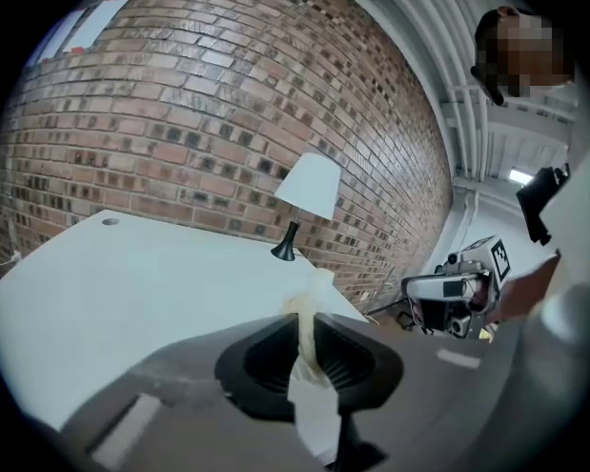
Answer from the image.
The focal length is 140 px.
- I'd like the distance from the camera to pixel (227, 203). Report lengths in millimeters. Just the number.
= 489
- How far from the camera would you say pixel (420, 210) is in millimeters? Just the number.
= 1185
- What's the distance between pixel (256, 207) and pixel (302, 259) in millimeters? Just the number.
= 277
- Compare pixel (256, 207) with pixel (296, 196): which one is closer to the camera?
= pixel (296, 196)
- Estimate the camera's range to pixel (280, 119). Report lengths in millimeters. Just the number.
= 447
